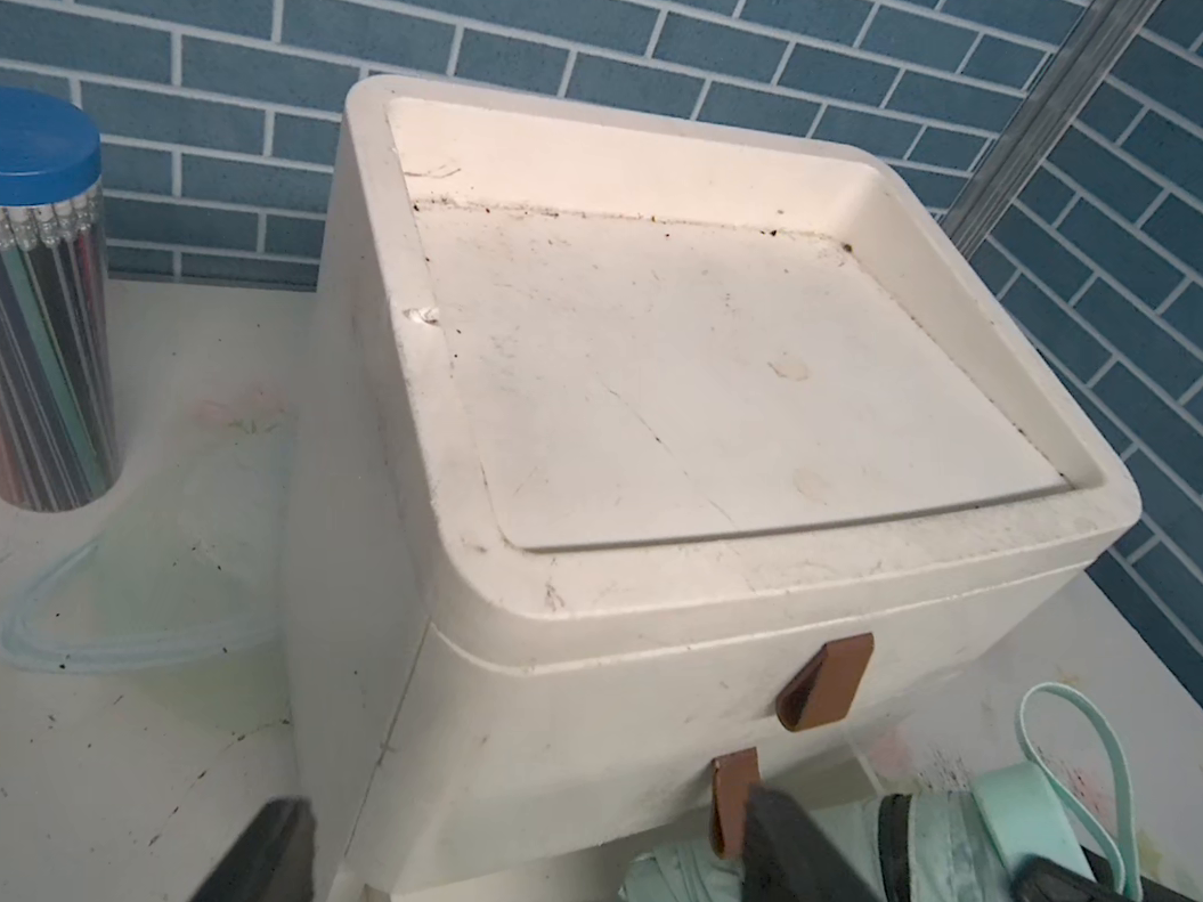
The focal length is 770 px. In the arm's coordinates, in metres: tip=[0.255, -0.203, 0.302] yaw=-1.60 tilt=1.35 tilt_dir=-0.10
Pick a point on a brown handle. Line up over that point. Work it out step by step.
Brown handle: pixel (818, 693)
Spot straight below the gripper: below the image
Offset right in the image ≈ 0.130 m
Offset up in the image ≈ 0.085 m
Image right, in the arm's axes = (cos(yaw), sin(yaw)) = (cos(-1.60), sin(-1.60)) = (-0.029, -1.000)
Image up, in the arm's axes = (-sin(yaw), cos(yaw)) = (1.000, -0.029)
Move = offset right × image right + offset up × image up = 0.130 × (-0.029, -1.000) + 0.085 × (1.000, -0.029) = (0.081, -0.132) m
New position = tip + move = (0.255, -0.203) + (0.081, -0.132) = (0.336, -0.335) m
Distance to move = √(0.081² + (-0.132)²) = 0.155 m
Lined up before the move (within 0.02 m)? 0.155 ≥ 0.02, so no
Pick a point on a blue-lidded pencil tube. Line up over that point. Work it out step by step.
Blue-lidded pencil tube: pixel (5, 141)
Spot straight below the gripper: below the image
Offset right in the image ≈ -0.194 m
Offset up in the image ≈ 0.258 m
Image right, in the arm's axes = (cos(yaw), sin(yaw)) = (cos(-1.60), sin(-1.60)) = (-0.029, -1.000)
Image up, in the arm's axes = (-sin(yaw), cos(yaw)) = (1.000, -0.029)
Move = offset right × image right + offset up × image up = -0.194 × (-0.029, -1.000) + 0.258 × (1.000, -0.029) = (0.264, 0.187) m
New position = tip + move = (0.255, -0.203) + (0.264, 0.187) = (0.519, -0.016) m
Distance to move = √(0.264² + 0.187²) = 0.324 m
Lined up before the move (within 0.02 m)? 0.324 ≥ 0.02, so no
